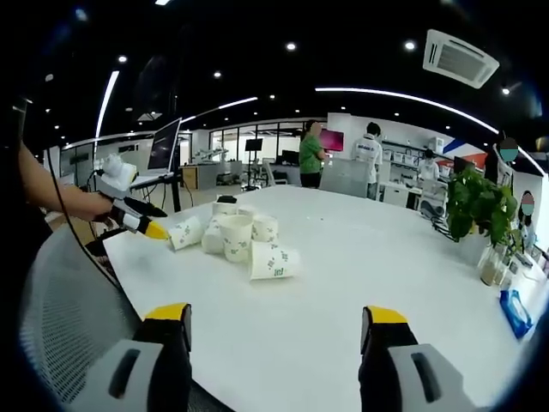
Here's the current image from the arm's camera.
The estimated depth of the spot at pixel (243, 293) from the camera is 0.28 m.
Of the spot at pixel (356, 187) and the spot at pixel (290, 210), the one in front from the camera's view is the spot at pixel (290, 210).
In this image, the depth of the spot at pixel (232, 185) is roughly 4.90 m.
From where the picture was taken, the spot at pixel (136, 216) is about 0.26 m away.
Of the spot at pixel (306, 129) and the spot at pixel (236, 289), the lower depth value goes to the spot at pixel (236, 289).
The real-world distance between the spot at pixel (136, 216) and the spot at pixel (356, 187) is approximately 1.61 m.
